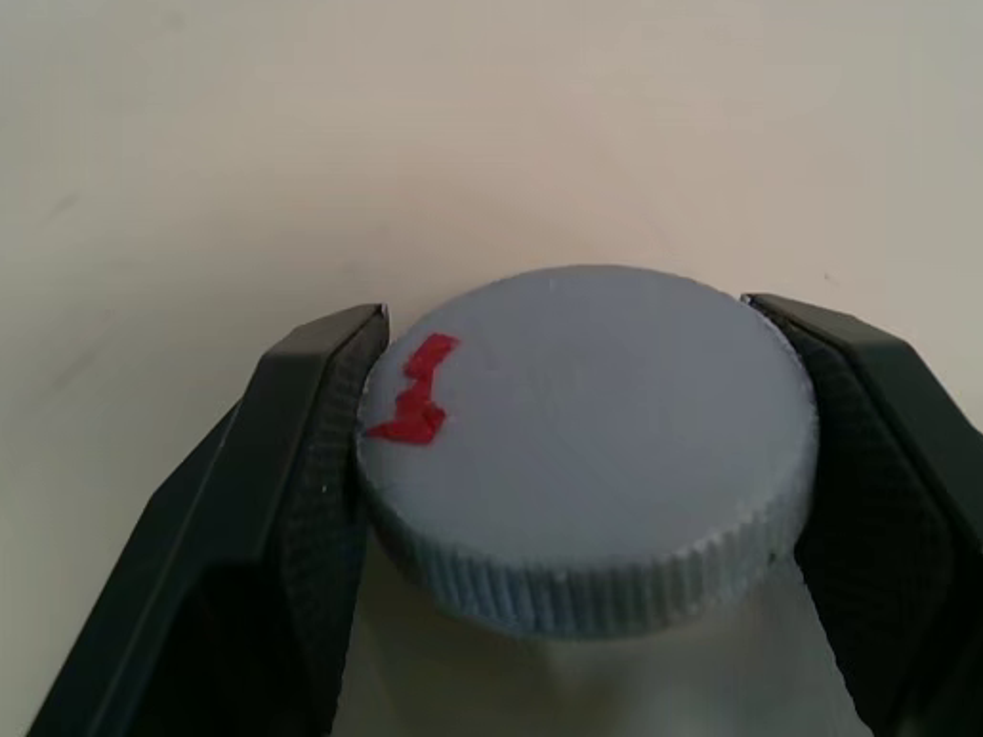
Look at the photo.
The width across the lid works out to 4.5 centimetres.
